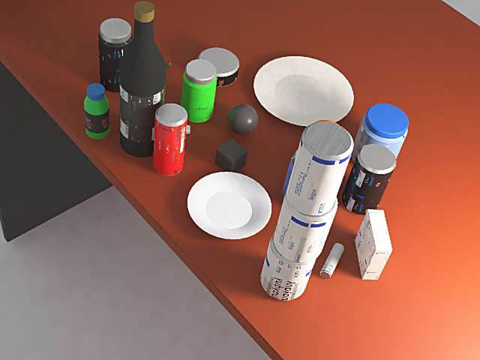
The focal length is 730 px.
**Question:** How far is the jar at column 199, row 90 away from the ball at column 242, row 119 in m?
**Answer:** 0.10 metres

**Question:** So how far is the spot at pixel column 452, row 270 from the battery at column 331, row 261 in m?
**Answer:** 0.21 metres

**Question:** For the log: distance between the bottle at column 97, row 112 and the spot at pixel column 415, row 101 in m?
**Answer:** 0.65 metres

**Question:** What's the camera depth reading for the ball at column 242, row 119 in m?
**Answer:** 1.33 metres

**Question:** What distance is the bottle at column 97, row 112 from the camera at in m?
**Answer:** 1.27 metres

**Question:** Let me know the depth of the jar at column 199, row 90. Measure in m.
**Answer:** 1.30 metres

